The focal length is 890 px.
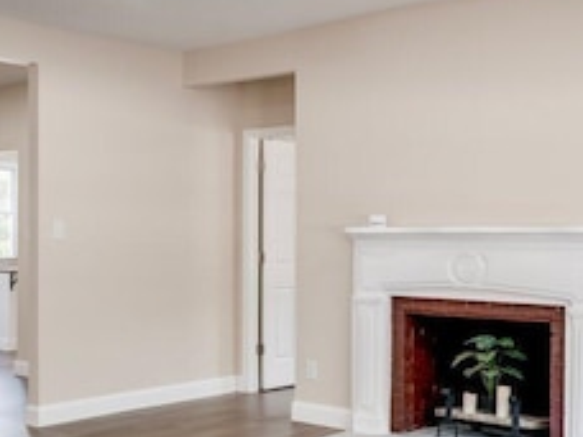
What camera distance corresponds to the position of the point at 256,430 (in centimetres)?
579

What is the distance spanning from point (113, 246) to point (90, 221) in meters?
0.28

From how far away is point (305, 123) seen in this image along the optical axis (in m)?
6.23

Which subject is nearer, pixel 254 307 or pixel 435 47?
pixel 435 47

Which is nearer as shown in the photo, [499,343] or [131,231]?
[499,343]

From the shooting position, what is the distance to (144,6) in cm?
553

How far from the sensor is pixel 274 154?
7.42 meters

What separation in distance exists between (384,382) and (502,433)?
2.48ft

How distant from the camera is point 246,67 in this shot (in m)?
6.57

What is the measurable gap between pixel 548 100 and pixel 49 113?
326cm

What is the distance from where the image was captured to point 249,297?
716 cm

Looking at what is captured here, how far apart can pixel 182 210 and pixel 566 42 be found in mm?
3164

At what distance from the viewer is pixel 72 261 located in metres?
6.14

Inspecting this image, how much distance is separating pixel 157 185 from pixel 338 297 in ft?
5.63

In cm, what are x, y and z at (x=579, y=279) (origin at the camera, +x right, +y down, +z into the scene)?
(154, 33, 486)

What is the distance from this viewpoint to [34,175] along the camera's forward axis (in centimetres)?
593

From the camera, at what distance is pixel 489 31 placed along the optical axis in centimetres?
533

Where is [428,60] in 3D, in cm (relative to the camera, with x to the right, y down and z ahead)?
(84, -99, 560)

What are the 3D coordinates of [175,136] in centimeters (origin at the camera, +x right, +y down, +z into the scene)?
(-91, -64, 688)

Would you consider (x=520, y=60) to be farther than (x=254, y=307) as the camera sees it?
No

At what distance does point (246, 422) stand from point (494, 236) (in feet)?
7.03
